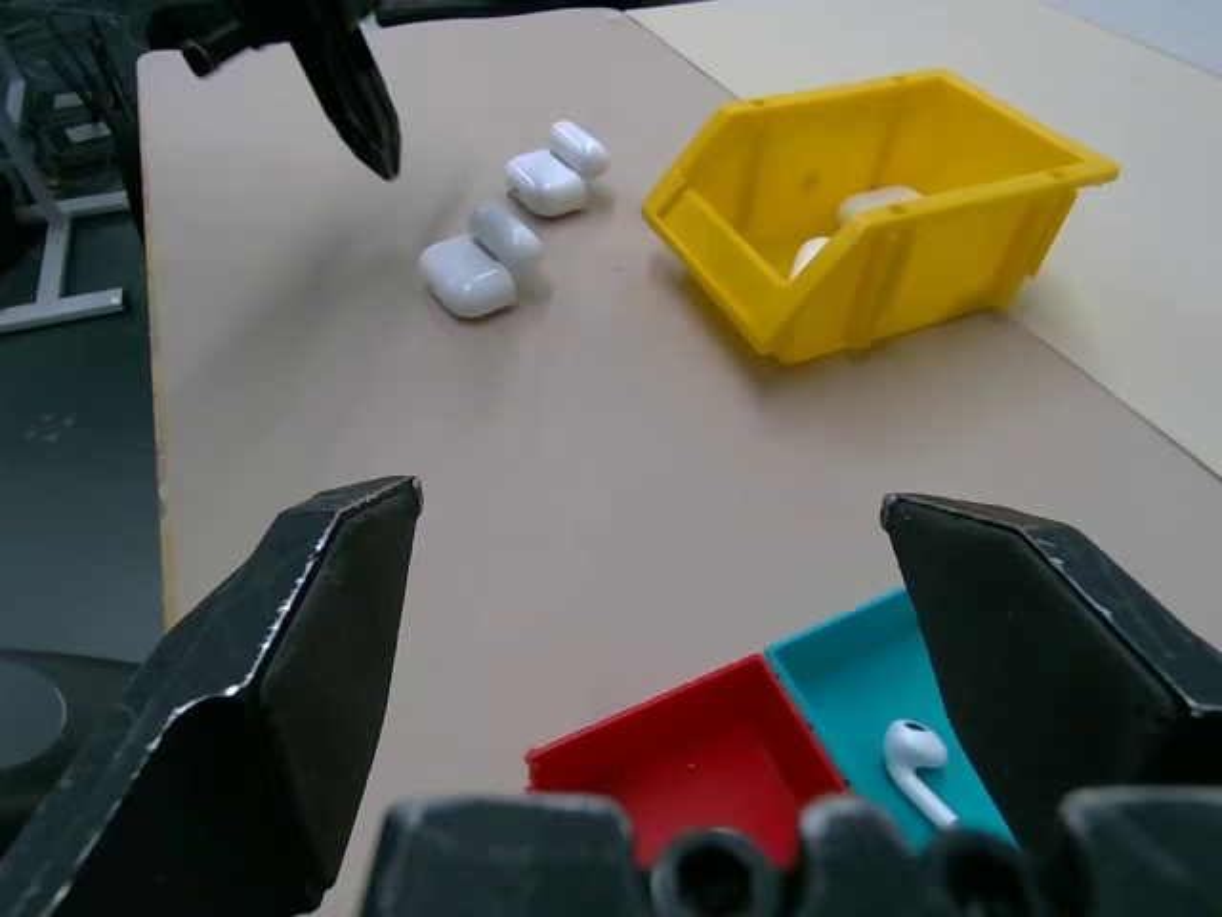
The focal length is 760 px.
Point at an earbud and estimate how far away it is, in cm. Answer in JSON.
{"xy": [913, 746], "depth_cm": 20.6}
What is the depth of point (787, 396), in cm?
32.6
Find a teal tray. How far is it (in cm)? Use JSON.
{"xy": [854, 673], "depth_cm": 23.0}
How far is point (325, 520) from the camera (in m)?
0.075
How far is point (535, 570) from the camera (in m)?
0.263
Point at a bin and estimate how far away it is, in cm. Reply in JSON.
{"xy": [760, 180], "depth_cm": 37.3}
